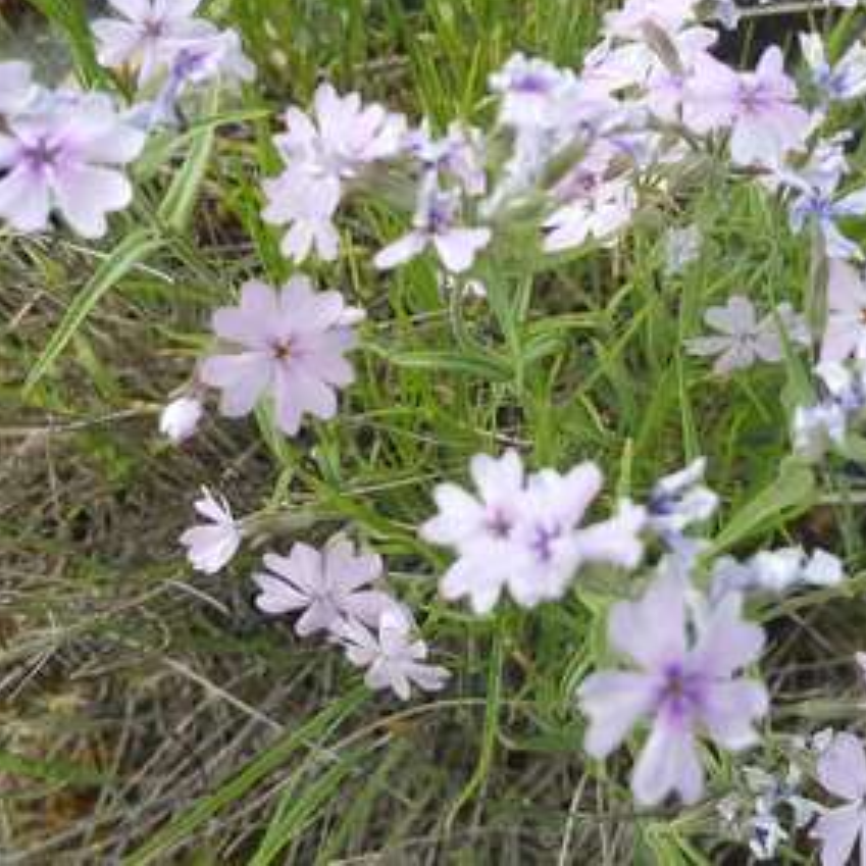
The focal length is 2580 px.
- the pale purple flower near [674, 686] aperture needed: 1.8 cm
